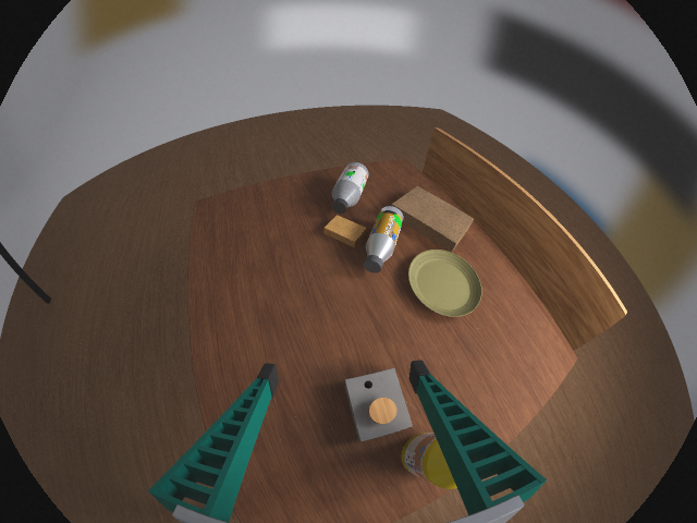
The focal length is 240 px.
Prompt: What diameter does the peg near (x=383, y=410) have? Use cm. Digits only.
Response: 3

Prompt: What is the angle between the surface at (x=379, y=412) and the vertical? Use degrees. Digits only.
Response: 90

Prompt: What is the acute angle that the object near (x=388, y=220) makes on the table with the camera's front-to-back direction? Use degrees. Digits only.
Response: 16

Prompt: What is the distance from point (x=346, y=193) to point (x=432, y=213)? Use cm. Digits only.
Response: 19

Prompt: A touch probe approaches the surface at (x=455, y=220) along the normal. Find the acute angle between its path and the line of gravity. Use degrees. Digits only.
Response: 0

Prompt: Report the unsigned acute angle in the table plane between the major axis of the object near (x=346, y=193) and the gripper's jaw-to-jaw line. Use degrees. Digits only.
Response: 73

